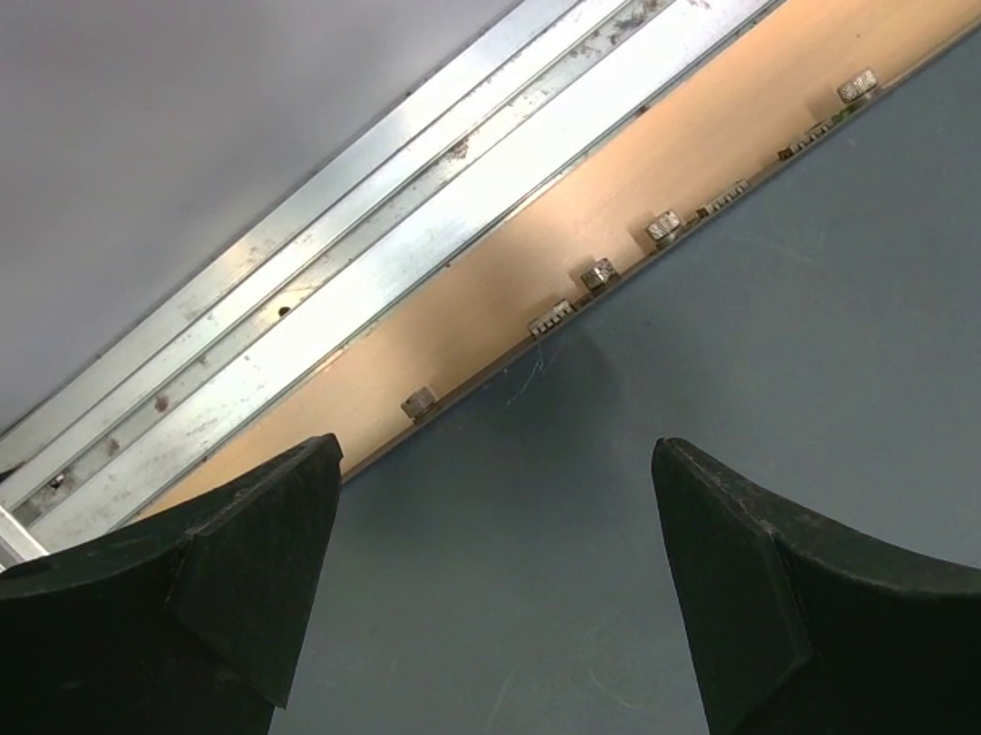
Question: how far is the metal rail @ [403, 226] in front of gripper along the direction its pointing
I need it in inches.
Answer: 4.1

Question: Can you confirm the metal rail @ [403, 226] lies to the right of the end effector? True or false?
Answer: false

